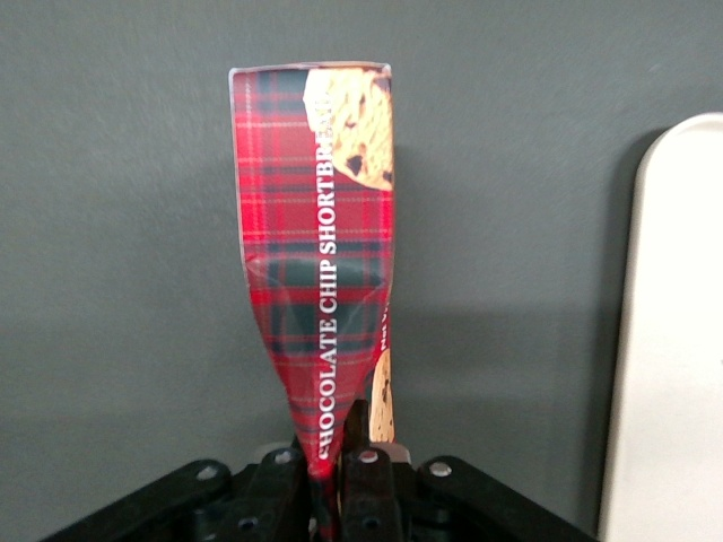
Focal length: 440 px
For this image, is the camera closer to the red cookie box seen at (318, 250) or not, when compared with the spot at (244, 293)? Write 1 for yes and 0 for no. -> 1
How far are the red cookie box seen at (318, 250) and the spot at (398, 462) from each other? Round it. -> 6 centimetres
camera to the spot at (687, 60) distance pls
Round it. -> 22 centimetres
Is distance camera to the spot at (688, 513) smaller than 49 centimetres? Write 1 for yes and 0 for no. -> 1
